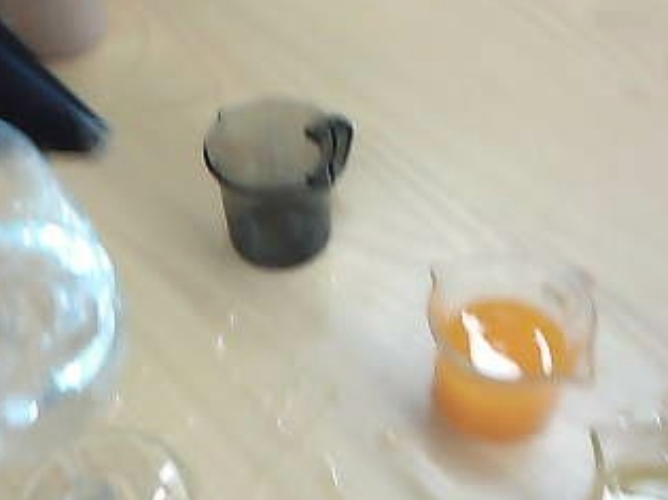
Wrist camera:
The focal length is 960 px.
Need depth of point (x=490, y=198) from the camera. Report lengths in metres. 0.482m.
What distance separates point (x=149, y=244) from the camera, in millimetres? 469mm.
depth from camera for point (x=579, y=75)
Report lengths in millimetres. 532mm.
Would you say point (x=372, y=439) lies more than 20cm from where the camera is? Yes.
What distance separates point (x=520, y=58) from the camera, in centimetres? 54.2cm.
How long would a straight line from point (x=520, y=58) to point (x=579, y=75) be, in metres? 0.032m.
